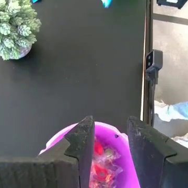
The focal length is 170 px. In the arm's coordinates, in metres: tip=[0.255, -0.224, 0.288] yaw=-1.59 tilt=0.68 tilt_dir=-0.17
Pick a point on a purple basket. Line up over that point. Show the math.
Purple basket: at (122, 156)
Going straight down, the gripper lands at: (86, 144)
Gap right in the picture ≈ 0.073 m
Gap up in the picture ≈ -0.027 m
Picture right, in the arm's axes = (cos(yaw), sin(yaw)) = (cos(-1.59), sin(-1.59)) = (-0.019, -1.000)
Picture up, in the arm's axes = (-sin(yaw), cos(yaw)) = (1.000, -0.019)
Move = gap right × picture right + gap up × picture up = 0.073 × (-0.019, -1.000) + (-0.027) × (1.000, -0.019) = (-0.028, -0.072) m
Target = tip + move = (0.255, -0.224) + (-0.028, -0.072) = (0.227, -0.296) m
Length of the move = √((-0.028)² + (-0.072)²) = 0.077 m
Already lined up (within 0.02 m)? 0.077 ≥ 0.02, so no
